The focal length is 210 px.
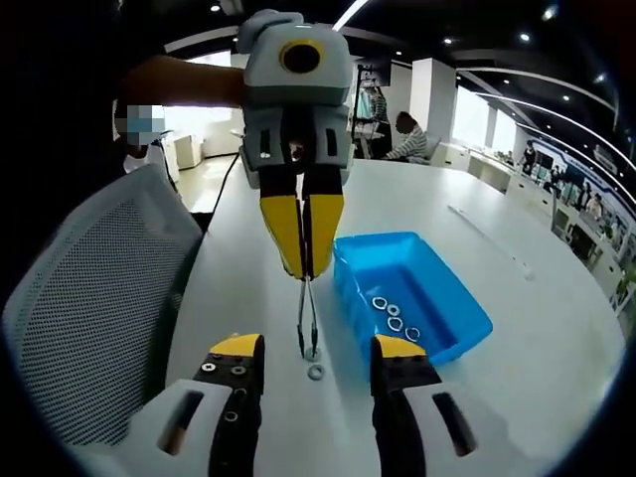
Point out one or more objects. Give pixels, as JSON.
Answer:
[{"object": "tweezers", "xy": [314, 337]}]

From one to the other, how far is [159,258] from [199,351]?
0.15m

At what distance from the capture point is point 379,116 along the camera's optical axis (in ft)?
5.87

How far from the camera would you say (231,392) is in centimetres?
5.8

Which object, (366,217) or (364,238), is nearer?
(364,238)

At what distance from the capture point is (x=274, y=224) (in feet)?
0.37

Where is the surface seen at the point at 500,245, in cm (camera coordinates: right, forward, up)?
(40.5, 34.4, -0.7)

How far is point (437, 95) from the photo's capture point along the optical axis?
9.620ft

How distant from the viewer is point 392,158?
6.734 ft

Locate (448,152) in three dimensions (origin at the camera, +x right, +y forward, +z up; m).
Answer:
(2.275, 2.975, 1.604)

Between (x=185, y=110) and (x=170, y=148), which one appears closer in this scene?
(x=170, y=148)

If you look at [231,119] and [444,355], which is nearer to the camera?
[444,355]

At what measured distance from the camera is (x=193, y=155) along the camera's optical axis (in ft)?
10.77

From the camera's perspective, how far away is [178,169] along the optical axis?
297.7 cm

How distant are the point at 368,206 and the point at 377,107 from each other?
1846 mm

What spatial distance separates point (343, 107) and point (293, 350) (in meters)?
0.21

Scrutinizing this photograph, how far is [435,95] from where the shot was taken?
9.612 feet

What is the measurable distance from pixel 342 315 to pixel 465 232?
1.155 feet
